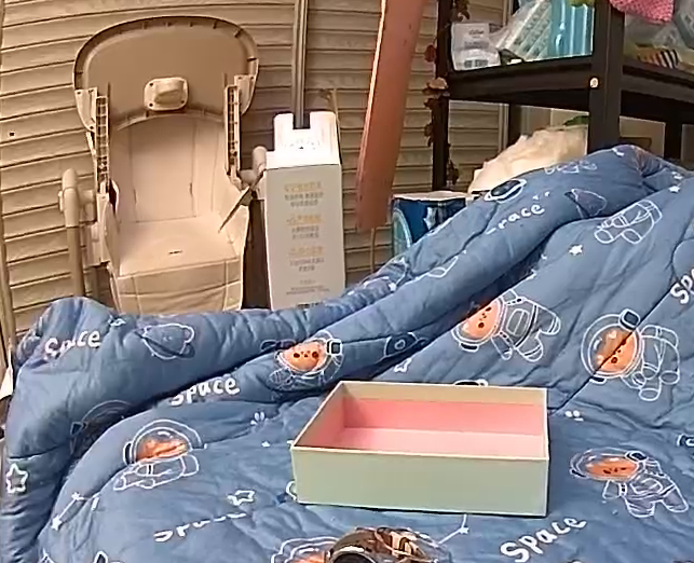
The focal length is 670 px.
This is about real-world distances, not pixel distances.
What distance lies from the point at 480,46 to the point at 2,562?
118.3 cm

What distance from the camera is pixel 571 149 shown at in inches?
42.54

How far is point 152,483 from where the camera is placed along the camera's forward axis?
1.750 feet

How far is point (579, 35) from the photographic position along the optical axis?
40.68 inches

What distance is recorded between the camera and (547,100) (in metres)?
1.27

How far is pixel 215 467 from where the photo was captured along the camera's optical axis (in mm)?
567

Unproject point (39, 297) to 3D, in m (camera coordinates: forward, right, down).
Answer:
(1.678, -0.848, 0.004)

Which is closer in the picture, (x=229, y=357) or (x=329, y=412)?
(x=329, y=412)

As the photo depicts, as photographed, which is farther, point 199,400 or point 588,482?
point 199,400

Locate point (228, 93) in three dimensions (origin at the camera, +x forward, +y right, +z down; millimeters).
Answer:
(1697, -333, -496)

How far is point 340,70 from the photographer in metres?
1.95

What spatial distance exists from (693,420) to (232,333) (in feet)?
1.61

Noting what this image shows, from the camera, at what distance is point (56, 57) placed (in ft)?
5.22

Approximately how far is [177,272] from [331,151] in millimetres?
707

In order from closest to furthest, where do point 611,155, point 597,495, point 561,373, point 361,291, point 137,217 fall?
point 597,495
point 561,373
point 361,291
point 611,155
point 137,217

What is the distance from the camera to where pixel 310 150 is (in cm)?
98.0

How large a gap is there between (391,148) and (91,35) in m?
0.94

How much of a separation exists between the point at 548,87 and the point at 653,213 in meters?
0.49

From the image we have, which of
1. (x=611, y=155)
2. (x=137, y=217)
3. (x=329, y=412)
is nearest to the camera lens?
(x=329, y=412)

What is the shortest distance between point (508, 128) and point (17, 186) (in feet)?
5.25

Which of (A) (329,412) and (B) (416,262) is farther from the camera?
(B) (416,262)

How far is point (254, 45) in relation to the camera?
5.686 feet

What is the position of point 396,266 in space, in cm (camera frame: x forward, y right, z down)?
(86.8, 6.4, -1.9)
